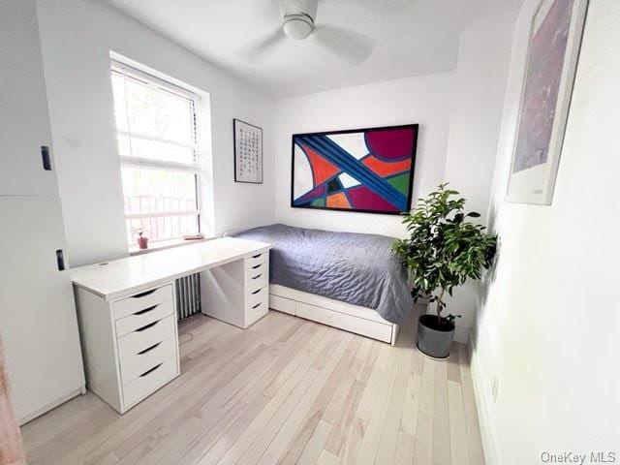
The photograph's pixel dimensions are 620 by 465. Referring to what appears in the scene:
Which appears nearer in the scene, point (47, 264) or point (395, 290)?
point (47, 264)

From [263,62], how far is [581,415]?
2949 millimetres

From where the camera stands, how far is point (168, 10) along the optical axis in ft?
5.53

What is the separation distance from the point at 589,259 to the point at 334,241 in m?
2.04

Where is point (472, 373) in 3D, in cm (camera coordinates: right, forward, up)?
(115, 172, -100)

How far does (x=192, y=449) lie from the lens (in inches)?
47.1

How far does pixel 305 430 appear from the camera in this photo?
4.29ft

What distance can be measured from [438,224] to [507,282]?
64 centimetres

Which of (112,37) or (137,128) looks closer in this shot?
(112,37)

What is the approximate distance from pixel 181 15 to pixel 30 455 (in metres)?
2.70

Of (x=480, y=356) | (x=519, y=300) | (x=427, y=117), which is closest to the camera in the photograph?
(x=519, y=300)

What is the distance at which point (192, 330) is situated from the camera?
7.14 ft

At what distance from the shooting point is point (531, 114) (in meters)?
1.13

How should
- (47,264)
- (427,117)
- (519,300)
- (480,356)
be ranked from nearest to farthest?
1. (519,300)
2. (47,264)
3. (480,356)
4. (427,117)

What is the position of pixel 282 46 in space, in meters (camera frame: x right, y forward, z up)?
(-0.24, 2.08, 1.60)

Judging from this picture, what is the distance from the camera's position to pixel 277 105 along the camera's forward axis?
134 inches

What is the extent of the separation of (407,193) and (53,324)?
3.04 metres

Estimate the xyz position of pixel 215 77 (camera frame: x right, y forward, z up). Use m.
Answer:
(-0.97, 2.48, 1.59)

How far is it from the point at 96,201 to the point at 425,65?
308 cm

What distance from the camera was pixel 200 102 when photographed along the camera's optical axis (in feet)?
8.18

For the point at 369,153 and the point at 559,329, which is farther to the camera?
the point at 369,153

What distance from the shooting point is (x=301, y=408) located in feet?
4.73

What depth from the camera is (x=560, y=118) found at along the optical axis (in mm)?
809
